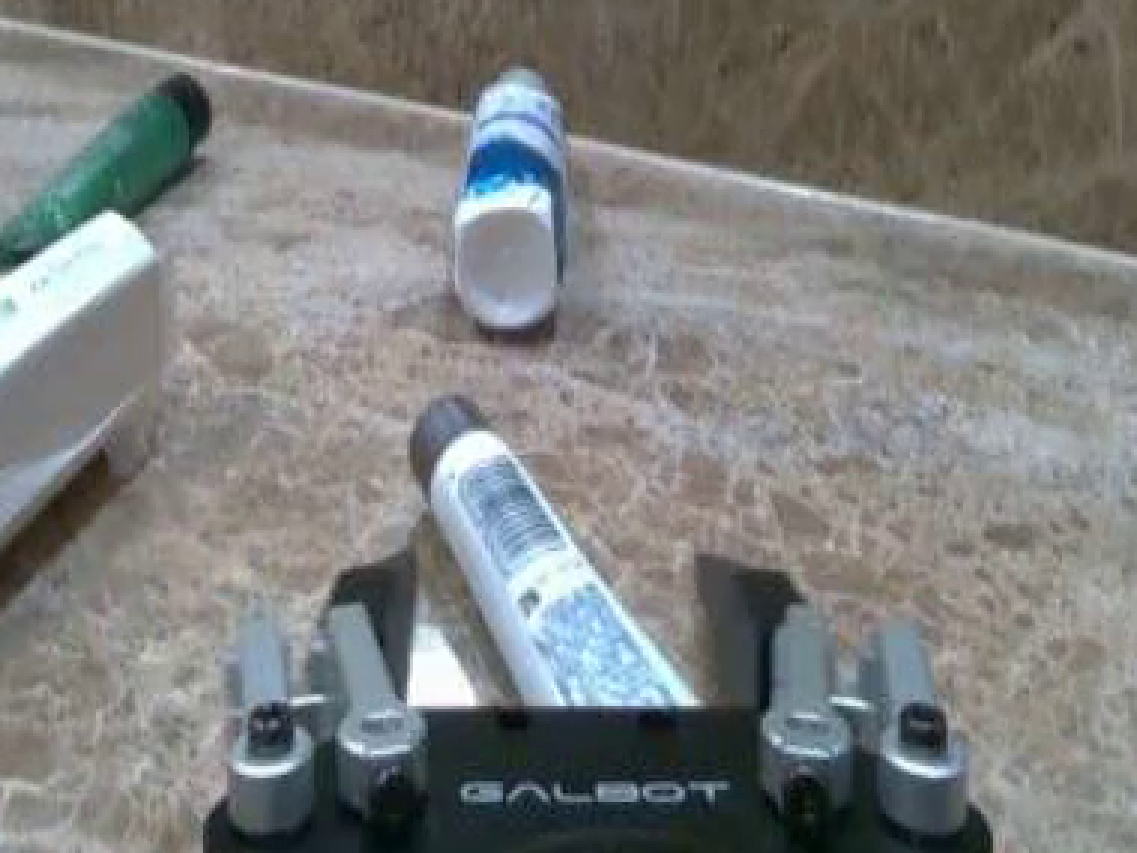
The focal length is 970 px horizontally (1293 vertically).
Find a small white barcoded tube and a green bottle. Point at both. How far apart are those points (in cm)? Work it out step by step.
Small white barcoded tube: pixel (572, 644), depth ≈ 19.3 cm
Green bottle: pixel (133, 160), depth ≈ 35.6 cm
Offset in the image plane ≈ 17.5 cm
Depth offset = 35.6 - 19.3 = 16.3 cm
Distance = sqrt(offset in the image plane^2 + depth offset^2) = sqrt(17.5^2 + 16.3^2) = 23.9 cm
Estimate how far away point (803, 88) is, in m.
0.40
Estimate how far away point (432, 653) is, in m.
0.22
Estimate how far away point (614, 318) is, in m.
0.33
